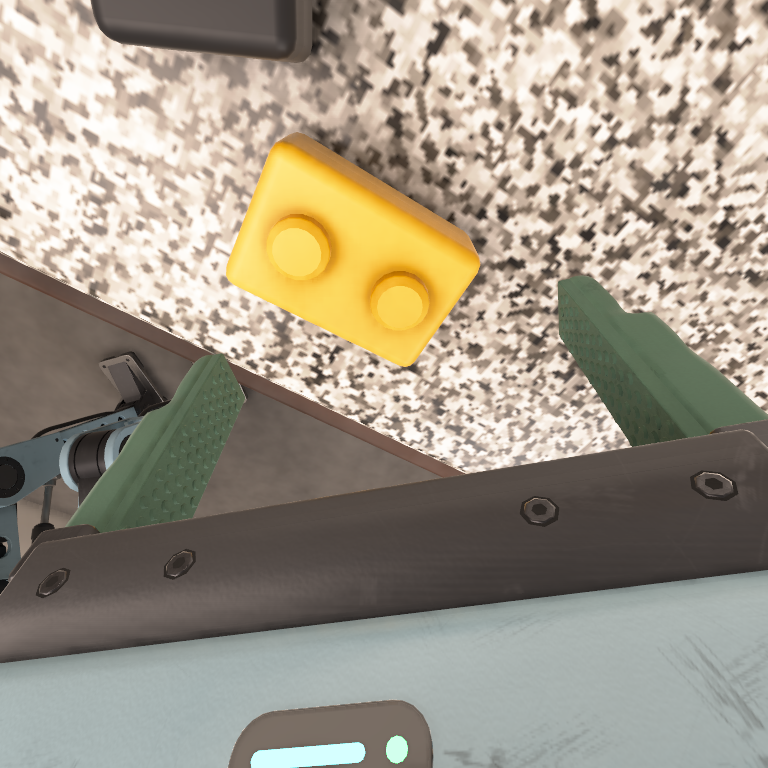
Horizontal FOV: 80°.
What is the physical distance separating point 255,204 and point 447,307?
84 millimetres

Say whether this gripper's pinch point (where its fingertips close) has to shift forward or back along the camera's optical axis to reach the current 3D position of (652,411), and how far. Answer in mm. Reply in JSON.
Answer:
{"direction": "back", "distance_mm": 62}

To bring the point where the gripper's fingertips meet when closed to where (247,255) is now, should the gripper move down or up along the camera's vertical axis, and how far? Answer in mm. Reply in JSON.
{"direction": "up", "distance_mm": 36}

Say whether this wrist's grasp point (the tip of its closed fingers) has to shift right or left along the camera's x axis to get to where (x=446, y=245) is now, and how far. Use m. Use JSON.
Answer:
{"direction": "right", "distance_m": 0.023}

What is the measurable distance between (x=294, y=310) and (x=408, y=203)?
0.06m

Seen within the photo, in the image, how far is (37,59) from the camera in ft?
0.57

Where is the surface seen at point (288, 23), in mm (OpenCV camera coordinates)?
(-28, -106, 133)

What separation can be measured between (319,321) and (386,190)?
0.194 ft

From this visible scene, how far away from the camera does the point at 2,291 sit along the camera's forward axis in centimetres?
101.7

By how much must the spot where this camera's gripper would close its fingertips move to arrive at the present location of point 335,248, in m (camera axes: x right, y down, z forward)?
(-0.020, -0.038, 0.021)

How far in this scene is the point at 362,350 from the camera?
9.64 inches

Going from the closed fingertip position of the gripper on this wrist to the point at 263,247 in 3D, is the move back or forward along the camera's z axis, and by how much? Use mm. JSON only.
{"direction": "forward", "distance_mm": 21}

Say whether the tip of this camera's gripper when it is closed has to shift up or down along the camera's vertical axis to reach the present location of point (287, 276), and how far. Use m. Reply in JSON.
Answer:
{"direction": "up", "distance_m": 0.028}

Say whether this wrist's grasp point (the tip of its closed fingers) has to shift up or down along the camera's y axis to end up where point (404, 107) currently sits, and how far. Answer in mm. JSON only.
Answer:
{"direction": "up", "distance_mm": 97}

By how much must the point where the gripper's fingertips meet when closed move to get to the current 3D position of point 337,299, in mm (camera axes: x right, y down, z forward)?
(-20, -21, 33)

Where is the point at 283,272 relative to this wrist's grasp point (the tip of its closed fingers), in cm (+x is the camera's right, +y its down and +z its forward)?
(-4.0, -2.9, 2.0)

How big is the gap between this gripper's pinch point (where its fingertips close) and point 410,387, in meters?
0.11

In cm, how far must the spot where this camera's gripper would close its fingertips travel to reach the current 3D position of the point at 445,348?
9.7

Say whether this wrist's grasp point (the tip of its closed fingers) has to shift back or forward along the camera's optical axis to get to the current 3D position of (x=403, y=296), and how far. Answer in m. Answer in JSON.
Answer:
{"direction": "forward", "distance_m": 0.024}

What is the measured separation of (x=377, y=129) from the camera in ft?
0.61
